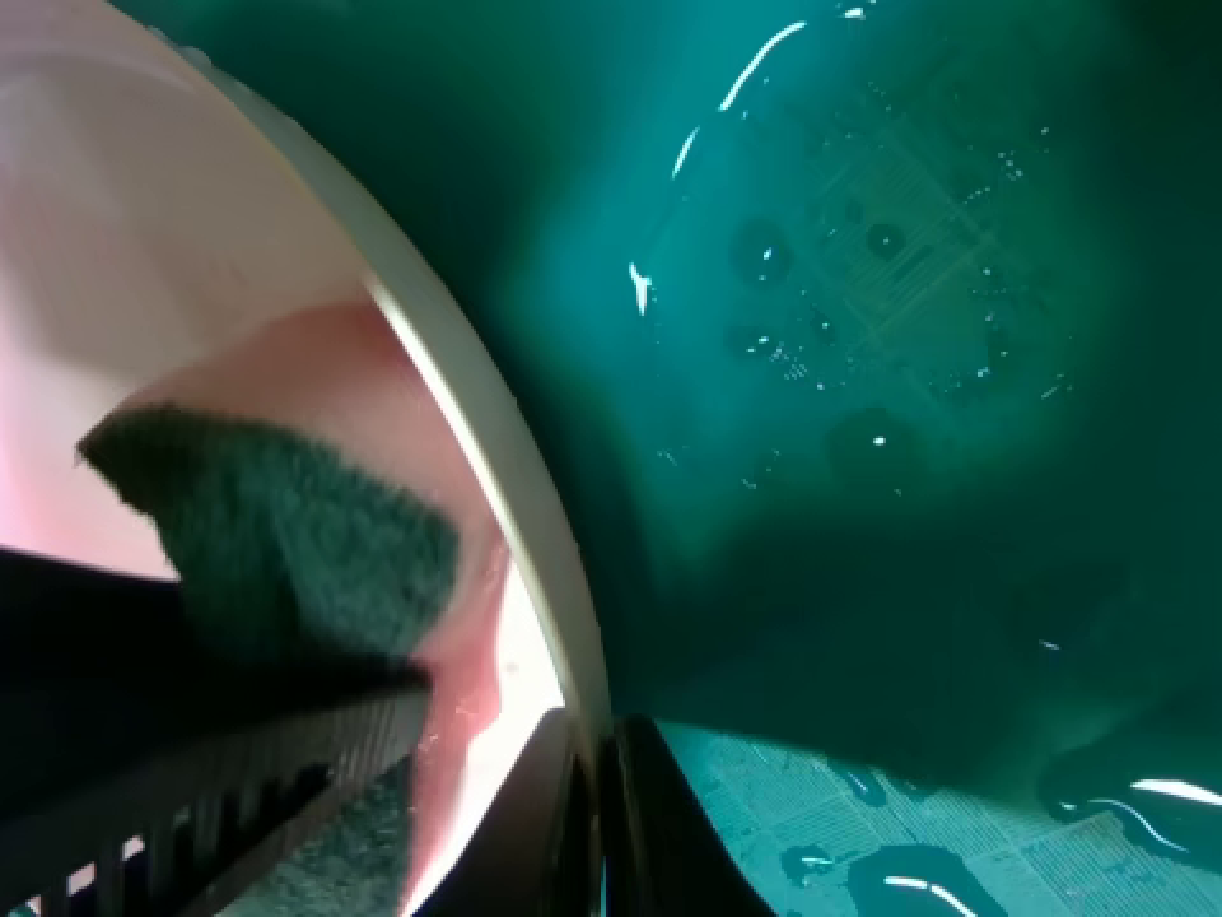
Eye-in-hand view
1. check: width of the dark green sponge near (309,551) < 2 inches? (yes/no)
Yes
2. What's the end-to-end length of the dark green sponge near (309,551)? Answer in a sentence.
Physically, the dark green sponge near (309,551) is about 1.9 inches in length.
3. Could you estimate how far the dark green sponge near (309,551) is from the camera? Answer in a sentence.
The dark green sponge near (309,551) sits 3.7 inches from the camera.
